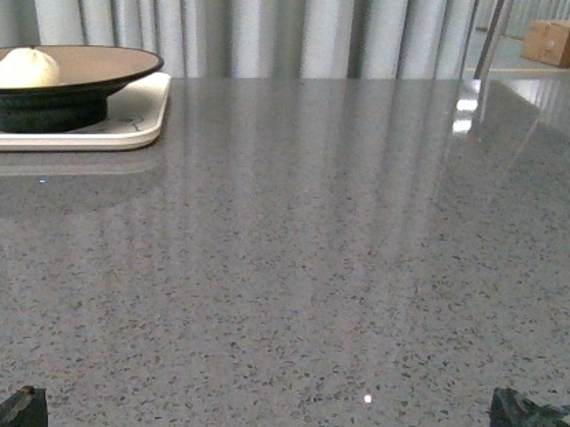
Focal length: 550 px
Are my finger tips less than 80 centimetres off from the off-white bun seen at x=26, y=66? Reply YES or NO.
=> YES
